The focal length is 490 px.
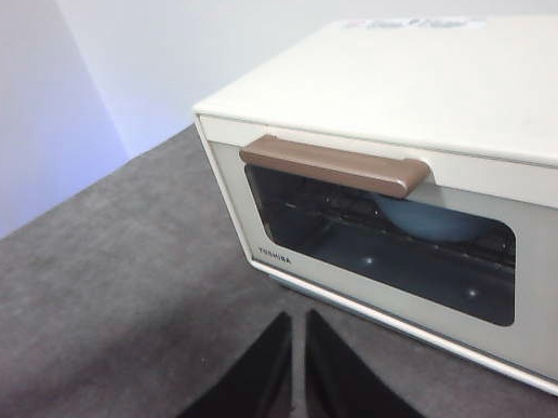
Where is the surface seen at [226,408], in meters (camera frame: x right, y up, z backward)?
(-0.008, -0.032, -0.078)

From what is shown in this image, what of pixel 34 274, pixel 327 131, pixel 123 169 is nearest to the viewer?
pixel 327 131

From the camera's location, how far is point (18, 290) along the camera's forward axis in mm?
622

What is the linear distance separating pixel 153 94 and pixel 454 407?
882 mm

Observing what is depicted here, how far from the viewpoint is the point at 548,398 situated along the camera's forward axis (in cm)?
34.2

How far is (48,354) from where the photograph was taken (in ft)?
1.670

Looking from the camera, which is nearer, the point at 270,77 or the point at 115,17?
the point at 270,77

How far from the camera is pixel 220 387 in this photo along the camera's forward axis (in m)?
0.085

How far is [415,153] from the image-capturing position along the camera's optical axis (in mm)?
282

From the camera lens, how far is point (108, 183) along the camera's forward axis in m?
0.826

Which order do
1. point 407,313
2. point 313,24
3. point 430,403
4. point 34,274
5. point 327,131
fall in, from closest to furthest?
point 327,131, point 430,403, point 407,313, point 34,274, point 313,24

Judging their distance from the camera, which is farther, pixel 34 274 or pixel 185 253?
pixel 34 274

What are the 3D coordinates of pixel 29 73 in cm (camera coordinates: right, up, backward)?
(-51.3, 27.9, -103.1)

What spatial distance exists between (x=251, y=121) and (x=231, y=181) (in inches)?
3.32

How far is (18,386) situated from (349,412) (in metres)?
0.503

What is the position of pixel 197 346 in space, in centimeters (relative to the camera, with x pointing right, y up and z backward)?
(-7.8, -13.1, -46.9)

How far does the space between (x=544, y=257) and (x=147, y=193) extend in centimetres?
60.9

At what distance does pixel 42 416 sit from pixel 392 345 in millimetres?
315

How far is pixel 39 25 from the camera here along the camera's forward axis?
101.2cm

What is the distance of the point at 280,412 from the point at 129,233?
2.001ft

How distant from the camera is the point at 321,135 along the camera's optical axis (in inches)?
12.81

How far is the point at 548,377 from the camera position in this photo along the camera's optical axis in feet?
1.041

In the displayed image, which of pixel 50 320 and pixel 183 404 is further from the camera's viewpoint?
pixel 50 320
